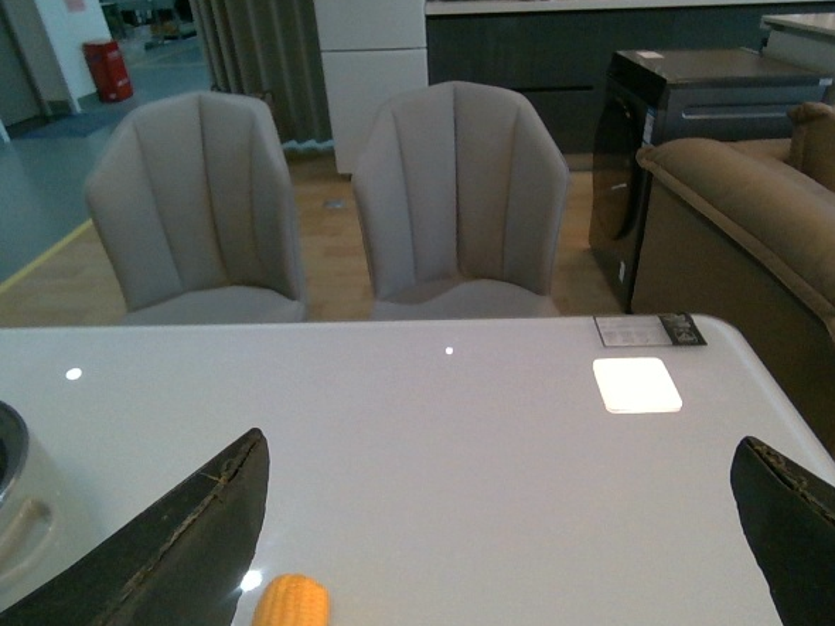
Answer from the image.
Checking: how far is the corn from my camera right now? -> roughly 38.4 centimetres
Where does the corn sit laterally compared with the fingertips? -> 11.8 centimetres left
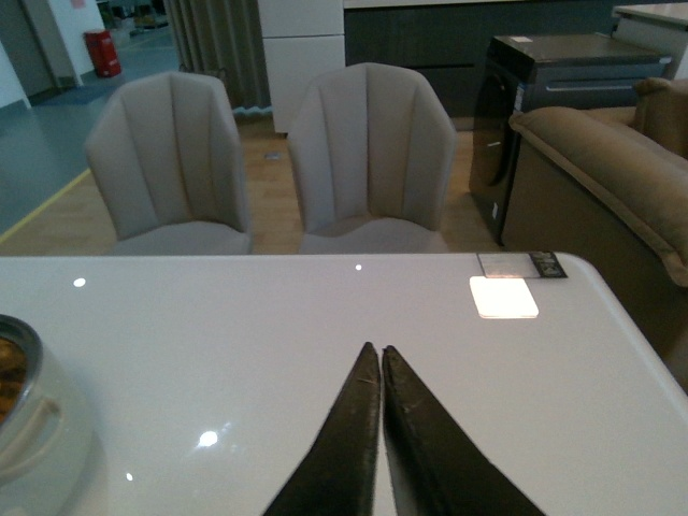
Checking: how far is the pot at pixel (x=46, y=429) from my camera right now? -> roughly 36.7 centimetres
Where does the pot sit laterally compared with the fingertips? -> 26.6 centimetres left
